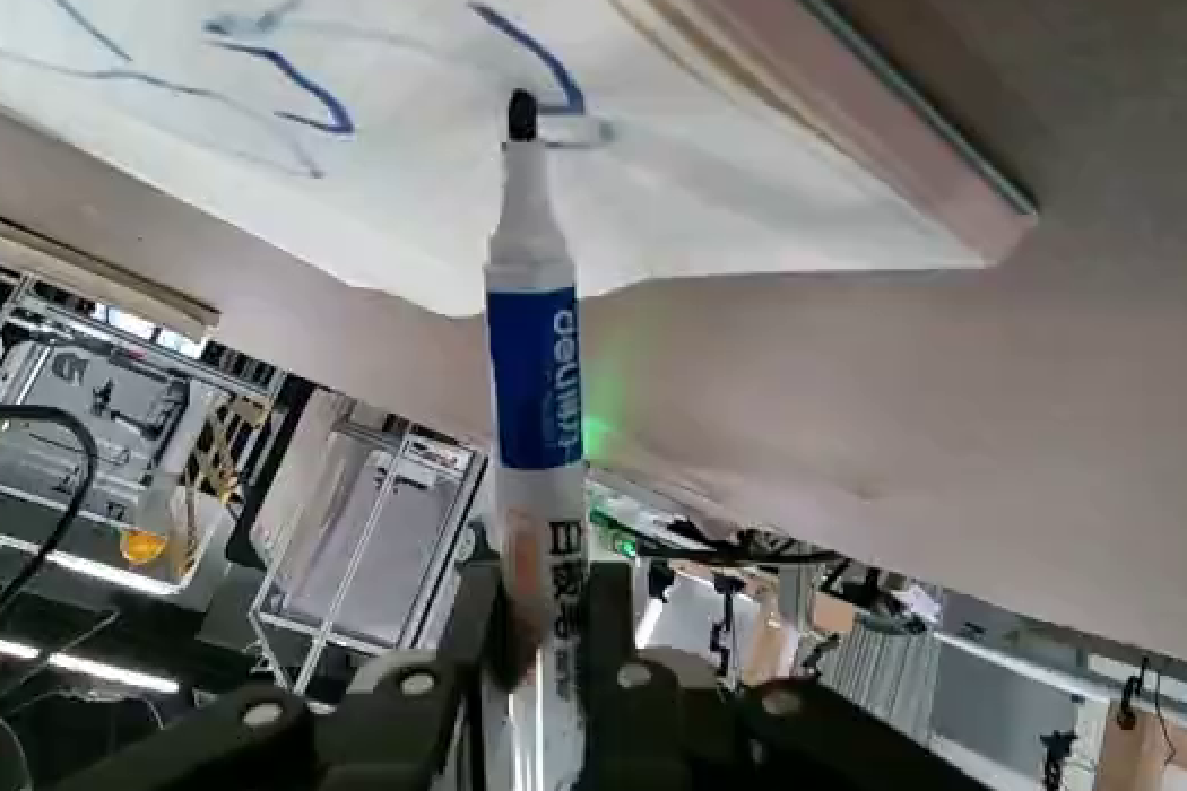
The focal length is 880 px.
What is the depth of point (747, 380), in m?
0.294
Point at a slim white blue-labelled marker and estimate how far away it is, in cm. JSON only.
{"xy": [532, 270], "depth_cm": 12.1}
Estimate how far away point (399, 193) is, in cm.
19.2
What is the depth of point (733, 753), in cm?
10.1
